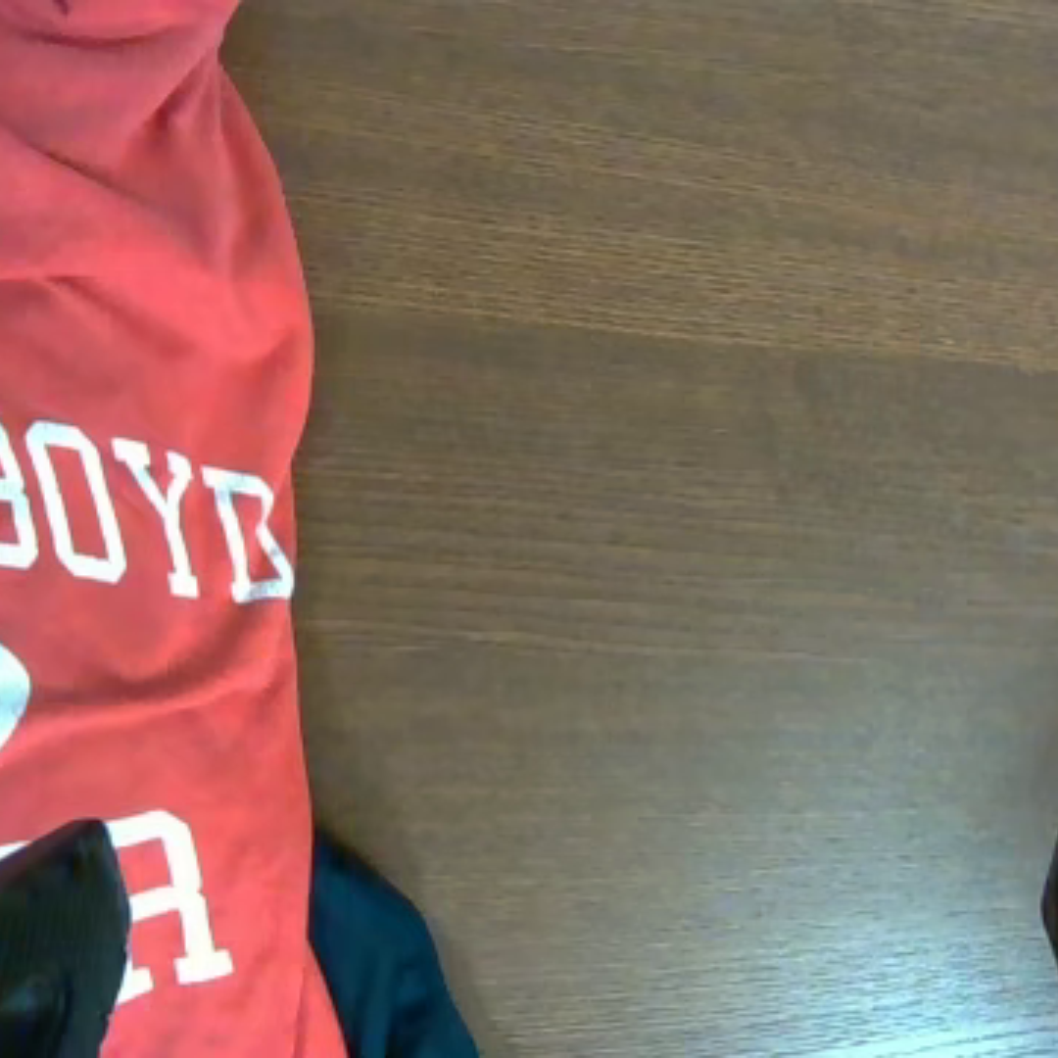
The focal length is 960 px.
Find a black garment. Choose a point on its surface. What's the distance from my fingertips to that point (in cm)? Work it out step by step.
Where the fingertips would meet: pixel (584, 869), depth ≈ 9.5 cm
Black garment: pixel (398, 1015), depth ≈ 28.7 cm
Forward = object depth - fingertip depth = 28.7 - 9.5 = 19.2 cm
Right of the fingertips ≈ -5.8 cm
Down from the fingertips ≈ 11.3 cm
Straight-line distance = sqrt(forward^2 + right^2 + down^2) = sqrt(19.2^2 + (-5.8)^2 + 11.3^2) = 23.0 cm
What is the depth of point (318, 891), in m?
0.278
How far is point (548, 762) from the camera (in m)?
0.306
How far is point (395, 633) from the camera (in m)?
0.297
